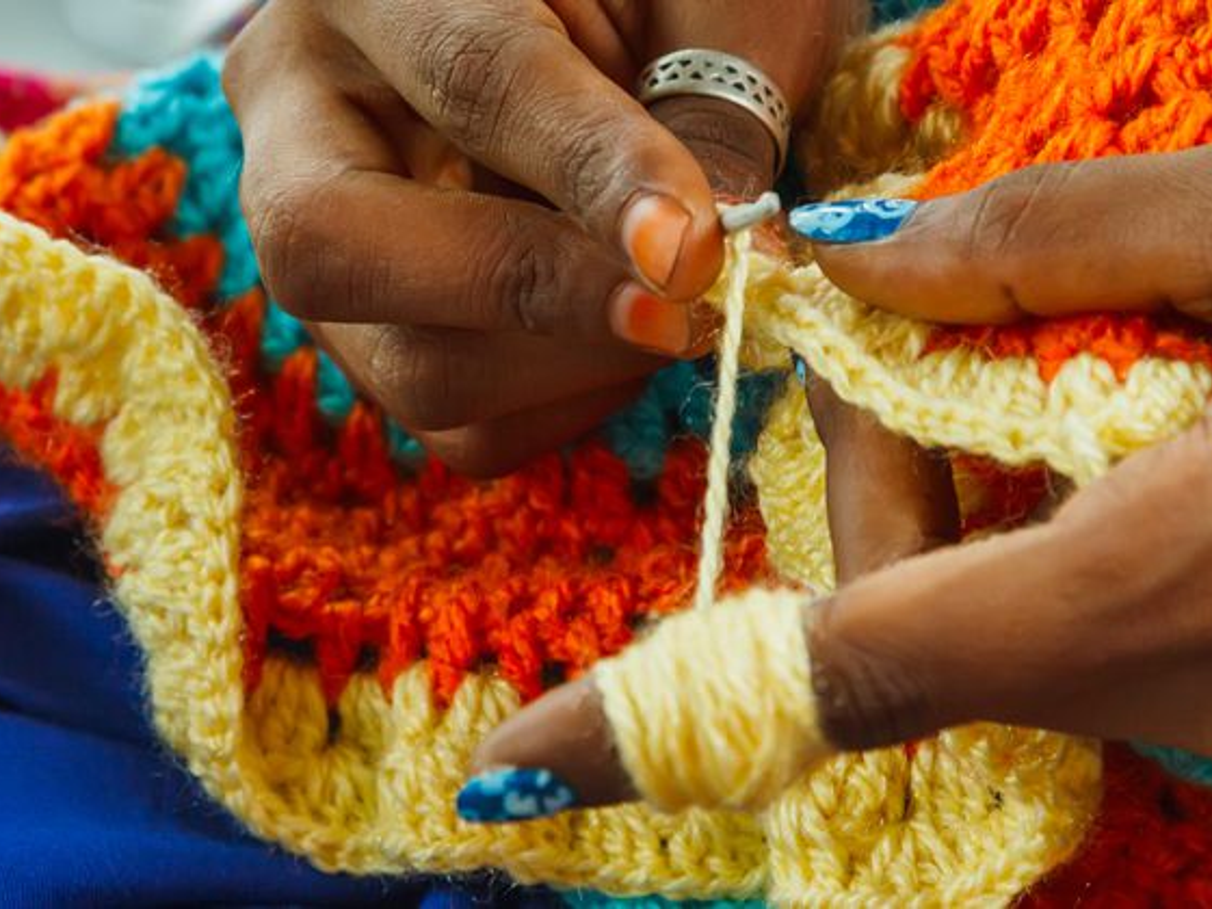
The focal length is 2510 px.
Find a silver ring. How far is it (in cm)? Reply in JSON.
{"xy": [721, 87], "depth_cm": 34.9}
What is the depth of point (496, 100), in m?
0.334
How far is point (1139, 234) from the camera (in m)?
0.293
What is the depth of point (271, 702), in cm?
38.0
